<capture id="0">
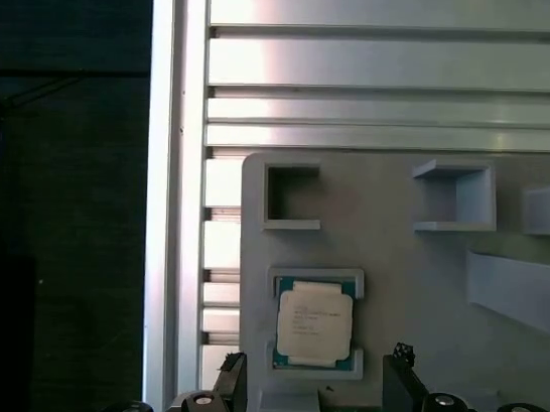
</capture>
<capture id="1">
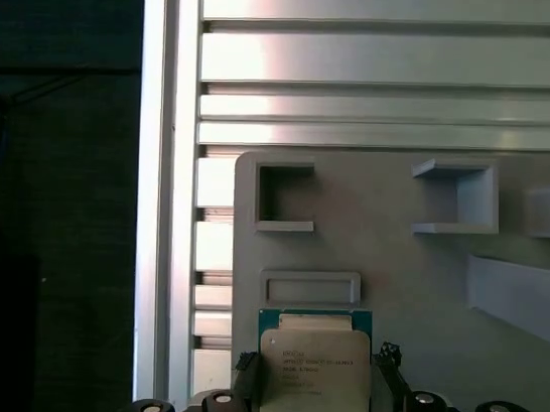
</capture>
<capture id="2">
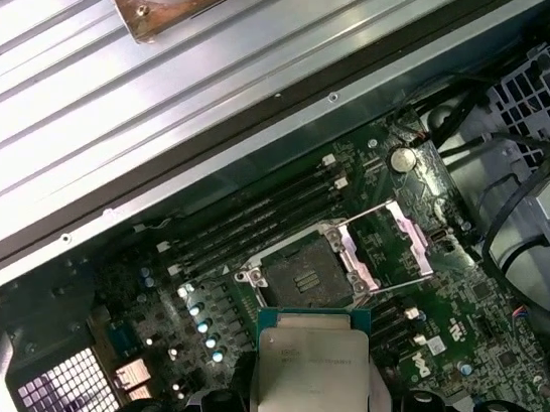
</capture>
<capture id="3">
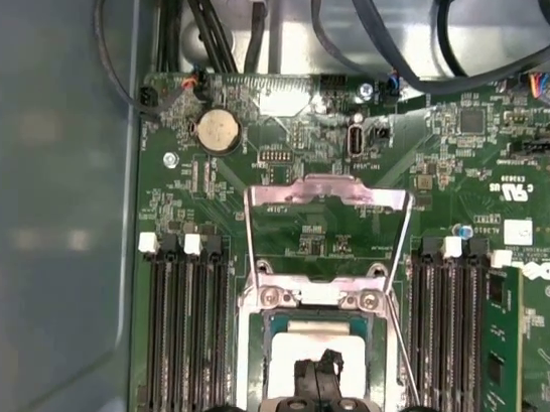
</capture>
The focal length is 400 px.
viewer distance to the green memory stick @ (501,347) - 16.4 centimeters
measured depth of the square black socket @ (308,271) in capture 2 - 32.4 centimeters
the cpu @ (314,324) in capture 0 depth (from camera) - 23.1 centimeters
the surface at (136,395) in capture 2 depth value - 30.4 centimeters
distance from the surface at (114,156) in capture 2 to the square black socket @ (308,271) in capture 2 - 20.3 centimeters
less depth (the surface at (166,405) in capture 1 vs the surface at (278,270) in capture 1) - the surface at (166,405) in capture 1
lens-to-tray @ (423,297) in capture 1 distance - 23.5 centimeters
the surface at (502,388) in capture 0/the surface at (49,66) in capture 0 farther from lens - the surface at (49,66) in capture 0
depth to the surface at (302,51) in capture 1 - 25.2 centimeters
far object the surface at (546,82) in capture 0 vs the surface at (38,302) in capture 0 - the surface at (38,302) in capture 0
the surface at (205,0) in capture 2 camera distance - 35.5 centimeters
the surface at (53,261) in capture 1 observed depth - 112.5 centimeters
